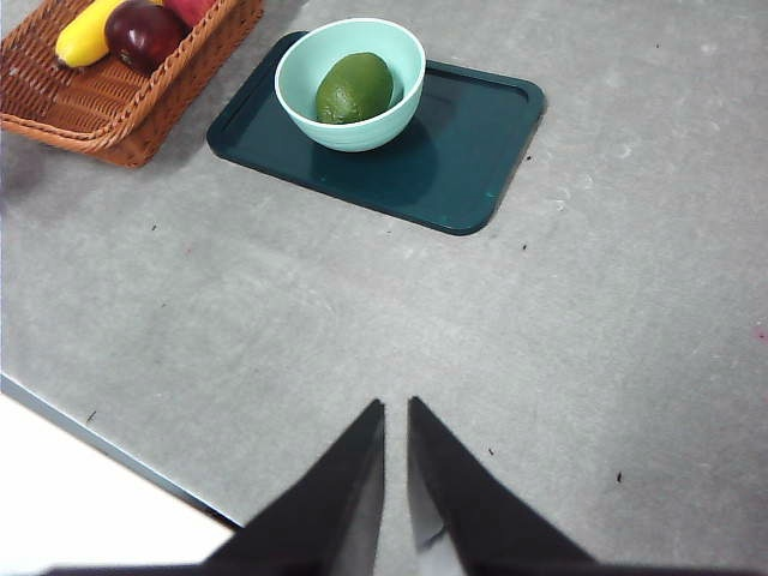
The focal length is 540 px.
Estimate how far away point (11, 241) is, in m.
0.465
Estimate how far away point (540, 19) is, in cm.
51.1
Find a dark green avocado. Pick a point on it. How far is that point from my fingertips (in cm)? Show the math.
Where the fingertips would meet: pixel (397, 416), depth ≈ 12.3 cm
Dark green avocado: pixel (354, 88), depth ≈ 41.0 cm
Forward = object depth - fingertip depth = 41.0 - 12.3 = 28.7 cm
Right of the fingertips ≈ -3.0 cm
Down from the fingertips ≈ -18.0 cm
Distance = √(forward² + right² + down²) = √(28.7² + (-3.0)² + (-18.0)²) = 34.0 cm
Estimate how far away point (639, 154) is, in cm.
42.6
